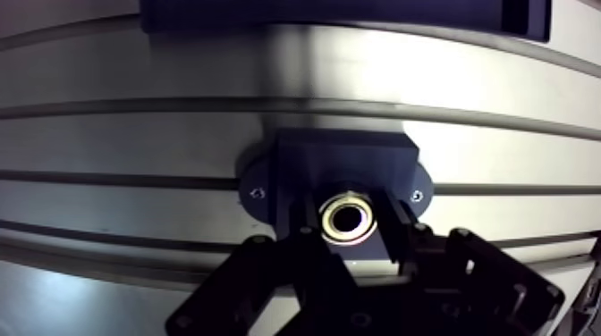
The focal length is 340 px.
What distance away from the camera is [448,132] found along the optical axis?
193 mm

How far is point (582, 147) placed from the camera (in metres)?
0.196

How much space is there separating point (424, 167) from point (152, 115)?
165 mm

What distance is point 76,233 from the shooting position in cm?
22.7

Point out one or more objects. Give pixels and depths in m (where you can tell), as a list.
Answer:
- slotted table (179, 125): 0.190 m
- housing (344, 156): 0.174 m
- long flat dark blue block (340, 13)
- rounded flange (258, 192): 0.198 m
- bearing (349, 219): 0.182 m

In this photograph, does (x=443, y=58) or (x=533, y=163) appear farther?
(x=533, y=163)

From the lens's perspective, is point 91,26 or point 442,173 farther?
point 442,173

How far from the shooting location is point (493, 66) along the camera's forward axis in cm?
17.3

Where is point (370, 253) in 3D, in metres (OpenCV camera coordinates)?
(0.050, 0.049, 0.199)

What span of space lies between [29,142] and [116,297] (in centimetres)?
13.8

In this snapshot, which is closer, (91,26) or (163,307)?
(91,26)

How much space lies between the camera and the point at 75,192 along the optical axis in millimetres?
210

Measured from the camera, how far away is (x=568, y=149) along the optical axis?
19.7cm

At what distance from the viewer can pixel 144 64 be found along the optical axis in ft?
0.571

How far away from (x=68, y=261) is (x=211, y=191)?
0.488 ft

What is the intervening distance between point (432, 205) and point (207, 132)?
0.151 metres

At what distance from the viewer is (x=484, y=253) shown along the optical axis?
11.4cm

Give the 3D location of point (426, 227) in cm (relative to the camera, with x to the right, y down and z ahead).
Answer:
(5.9, 2.4, 13.6)
